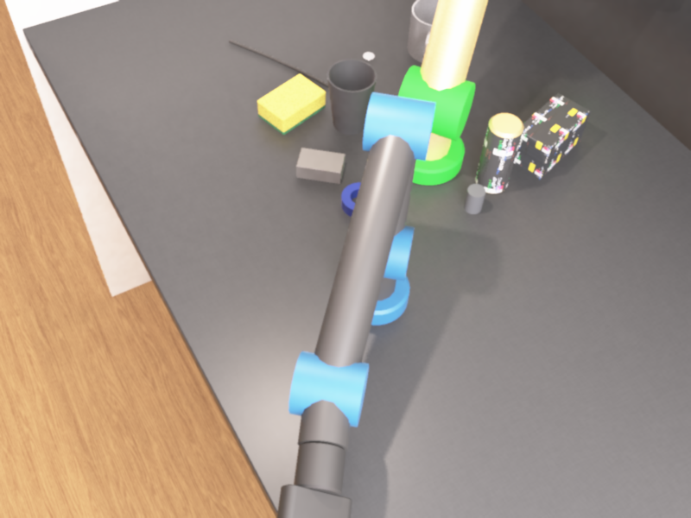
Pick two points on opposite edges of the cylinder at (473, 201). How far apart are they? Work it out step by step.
True size ≈ 4.8 cm
Edges: (471, 213), (478, 184)
Size in pixels = √((478 - 471)² + (213 - 184)²) = 30 px
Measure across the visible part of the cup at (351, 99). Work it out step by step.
True size ≈ 12.5 cm
Edges: (351, 59), (351, 134)
Size in pixels = 134 - 59 = 75 px
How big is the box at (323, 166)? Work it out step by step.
True size ≈ 7.6 cm
Edges: (297, 162), (343, 169)
Size in pixels = √((343 - 297)² + (169 - 162)²) = 47 px
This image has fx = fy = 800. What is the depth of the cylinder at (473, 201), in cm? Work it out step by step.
Distance = focal length × true size / size in pixels = 800 × 4.8 / 30 = 128.0 cm
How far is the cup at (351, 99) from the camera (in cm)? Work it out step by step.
Distance = focal length × true size / size in pixels = 800 × 12.5 / 75 = 133.3 cm
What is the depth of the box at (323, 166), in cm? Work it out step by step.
Distance = focal length × true size / size in pixels = 800 × 7.6 / 47 = 129.4 cm
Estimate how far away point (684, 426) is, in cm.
107.1
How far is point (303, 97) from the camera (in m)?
1.377
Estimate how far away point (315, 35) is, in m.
1.534
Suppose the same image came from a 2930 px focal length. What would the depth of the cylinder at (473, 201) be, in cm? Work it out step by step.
Distance = focal length × true size / size in pixels = 2930 × 4.8 / 30 = 468.8 cm
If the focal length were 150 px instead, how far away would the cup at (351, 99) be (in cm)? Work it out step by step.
Distance = focal length × true size / size in pixels = 150 × 12.5 / 75 = 25.0 cm
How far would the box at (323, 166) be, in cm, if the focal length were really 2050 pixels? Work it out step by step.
Distance = focal length × true size / size in pixels = 2050 × 7.6 / 47 = 331.5 cm
